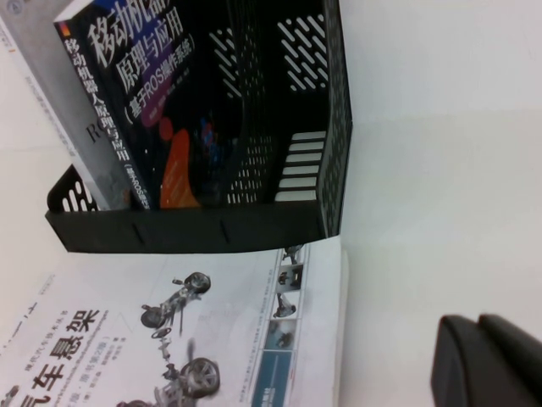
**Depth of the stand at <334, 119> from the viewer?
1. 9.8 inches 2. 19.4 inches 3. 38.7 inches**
2.

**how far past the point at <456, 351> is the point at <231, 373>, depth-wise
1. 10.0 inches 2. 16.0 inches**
1.

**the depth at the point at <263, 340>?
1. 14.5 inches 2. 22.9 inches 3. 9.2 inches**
1.

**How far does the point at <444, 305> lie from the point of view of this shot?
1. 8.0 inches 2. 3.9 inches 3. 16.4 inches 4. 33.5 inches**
3.

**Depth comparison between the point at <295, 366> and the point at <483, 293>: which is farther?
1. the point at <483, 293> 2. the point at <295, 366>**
1.

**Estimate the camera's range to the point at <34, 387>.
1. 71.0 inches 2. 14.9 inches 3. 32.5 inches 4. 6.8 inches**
2.

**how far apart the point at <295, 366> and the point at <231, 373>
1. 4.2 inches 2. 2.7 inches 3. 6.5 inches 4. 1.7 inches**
4.

